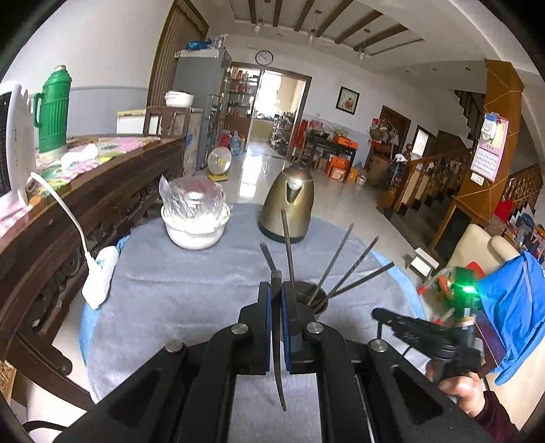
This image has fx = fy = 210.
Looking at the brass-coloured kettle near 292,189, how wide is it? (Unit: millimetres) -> 138
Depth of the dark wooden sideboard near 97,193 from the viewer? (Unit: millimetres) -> 345
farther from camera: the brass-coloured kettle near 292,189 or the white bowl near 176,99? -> white bowl
